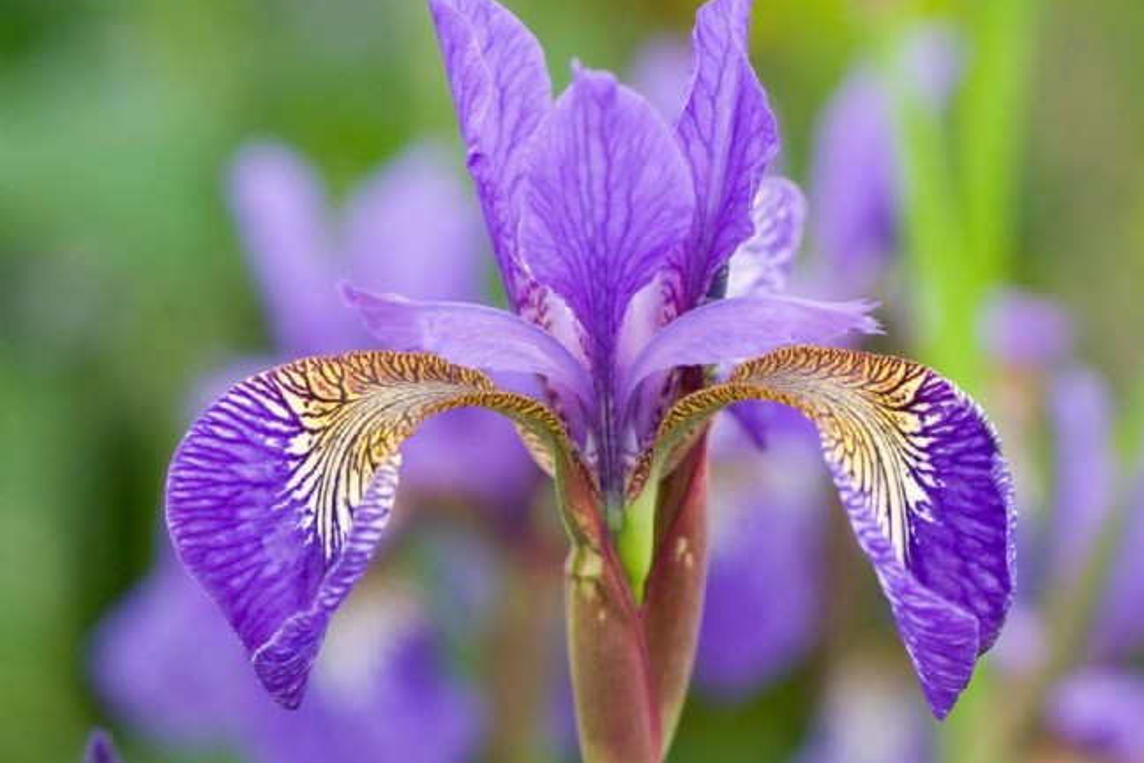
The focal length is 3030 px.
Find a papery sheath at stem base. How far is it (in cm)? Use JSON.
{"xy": [608, 666], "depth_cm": 26.3}
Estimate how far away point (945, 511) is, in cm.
25.5
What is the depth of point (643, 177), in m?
0.265
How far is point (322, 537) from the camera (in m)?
0.256
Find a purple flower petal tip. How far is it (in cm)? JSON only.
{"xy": [722, 140], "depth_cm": 27.1}
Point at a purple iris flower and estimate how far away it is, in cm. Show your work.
Position in the image: (606, 387)
Edge pixels: (196, 423), (952, 387)
Size in pixels = √((952 − 196)² + (423 − 387)²) = 757 px
Physical size ≈ 6.6 cm
Distance = focal length × physical size ÷ size in pixels = 3030 × 6.6 ÷ 757 = 26.4 cm
